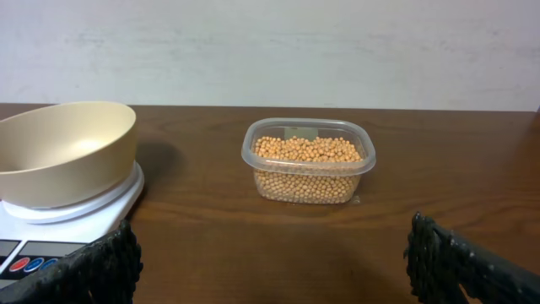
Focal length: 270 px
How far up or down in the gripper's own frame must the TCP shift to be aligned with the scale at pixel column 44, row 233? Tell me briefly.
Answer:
It's 12.5 centimetres down in the gripper's frame.
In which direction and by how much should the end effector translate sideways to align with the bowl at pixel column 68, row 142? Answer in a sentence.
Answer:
With respect to the gripper tips, the lateral displacement of the bowl at pixel column 68, row 142 is 27.5 centimetres left.
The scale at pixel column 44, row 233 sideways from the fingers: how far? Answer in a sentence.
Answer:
The side-to-side move that centers the gripper on the scale at pixel column 44, row 233 is 23.4 centimetres left.
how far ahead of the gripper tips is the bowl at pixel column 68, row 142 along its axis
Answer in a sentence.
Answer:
The bowl at pixel column 68, row 142 lies ahead of the gripper tips, along the gripper axis, by 27.0 centimetres.
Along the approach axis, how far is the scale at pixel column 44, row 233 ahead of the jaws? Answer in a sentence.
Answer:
The approach-axis offset between the TCP and the scale at pixel column 44, row 233 is 14.8 centimetres.
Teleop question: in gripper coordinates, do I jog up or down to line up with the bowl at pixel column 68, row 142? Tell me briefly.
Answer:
Shift down.
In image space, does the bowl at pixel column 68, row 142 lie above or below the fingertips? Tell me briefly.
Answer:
The bowl at pixel column 68, row 142 appears above the fingertips in the photo.
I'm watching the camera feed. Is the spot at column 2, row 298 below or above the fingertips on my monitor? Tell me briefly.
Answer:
The spot at column 2, row 298 appears below the fingertips in the camera image.
